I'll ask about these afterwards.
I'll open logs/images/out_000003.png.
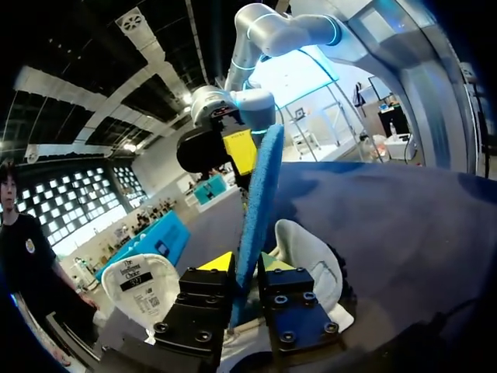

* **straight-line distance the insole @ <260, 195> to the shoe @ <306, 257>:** 63 mm.
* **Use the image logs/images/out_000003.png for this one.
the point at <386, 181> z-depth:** 242 mm.
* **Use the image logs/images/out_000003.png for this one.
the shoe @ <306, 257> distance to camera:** 109 mm.
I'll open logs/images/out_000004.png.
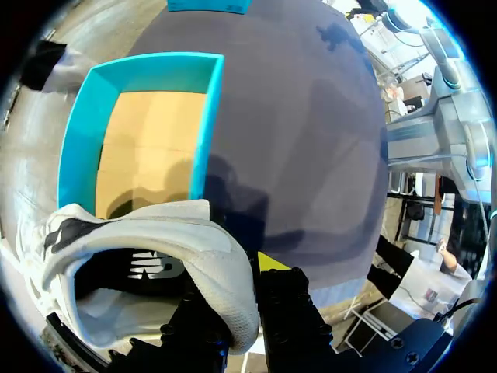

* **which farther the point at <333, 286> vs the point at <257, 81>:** The point at <333, 286>.
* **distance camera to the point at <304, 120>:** 381 mm.
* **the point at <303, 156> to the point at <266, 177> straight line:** 109 mm.
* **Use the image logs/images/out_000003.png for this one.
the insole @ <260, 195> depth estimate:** 89 mm.
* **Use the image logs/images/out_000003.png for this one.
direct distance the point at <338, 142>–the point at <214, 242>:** 3139 mm.
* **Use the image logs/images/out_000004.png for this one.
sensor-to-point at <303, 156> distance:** 384 mm.
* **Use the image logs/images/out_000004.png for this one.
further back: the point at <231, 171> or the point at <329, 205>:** The point at <329, 205>.
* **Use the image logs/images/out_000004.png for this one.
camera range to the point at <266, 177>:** 368 mm.
